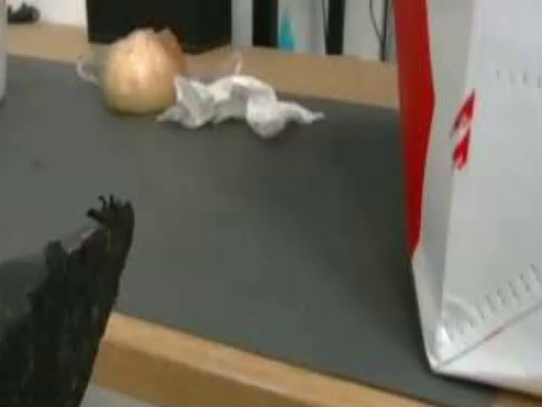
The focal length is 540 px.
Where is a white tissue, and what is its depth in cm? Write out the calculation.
Pixel: (236, 95)
Opposite edges: (177, 96), (323, 115)
Span in the image = sqrt((323 - 177)^2 + (115 - 96)^2) = 147 px
Physical span ≈ 14.7 cm
Depth = focal length * physical span / span in the image = 540 * 14.7 / 147 = 54.0 cm
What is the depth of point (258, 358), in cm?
23.4
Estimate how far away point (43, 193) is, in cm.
37.7
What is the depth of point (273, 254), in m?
0.310
